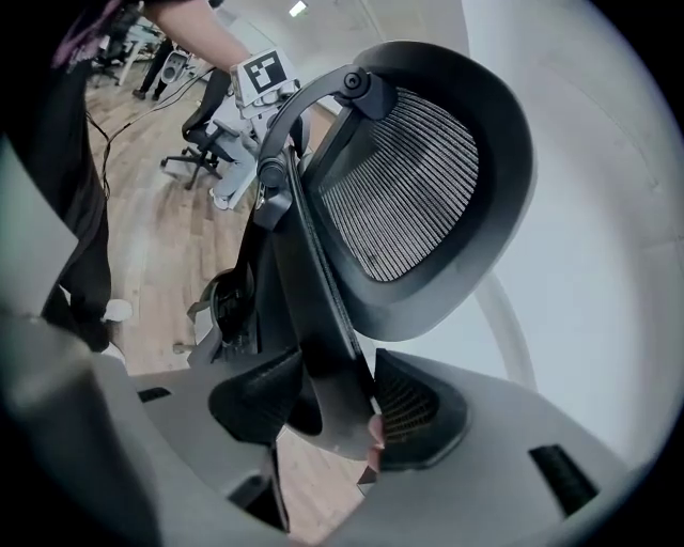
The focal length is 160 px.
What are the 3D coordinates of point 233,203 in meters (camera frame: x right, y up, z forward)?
(-1.063, 0.660, 1.329)

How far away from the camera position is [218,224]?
3.811 feet

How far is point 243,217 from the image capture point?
145.8cm

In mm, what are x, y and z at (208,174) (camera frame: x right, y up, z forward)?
(-1441, 1041, 1285)

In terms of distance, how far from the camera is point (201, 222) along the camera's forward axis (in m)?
1.026

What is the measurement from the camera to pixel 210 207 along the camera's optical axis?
1.155 meters

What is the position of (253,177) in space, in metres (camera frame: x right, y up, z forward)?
(-0.795, 0.834, 1.217)

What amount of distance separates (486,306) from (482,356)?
0.386 metres

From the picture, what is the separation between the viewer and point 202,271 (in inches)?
34.90

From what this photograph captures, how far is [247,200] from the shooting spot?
1.635m

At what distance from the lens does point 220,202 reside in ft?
4.043

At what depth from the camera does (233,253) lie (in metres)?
1.169

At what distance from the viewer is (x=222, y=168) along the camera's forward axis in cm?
143.4

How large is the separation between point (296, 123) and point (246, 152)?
1.334m
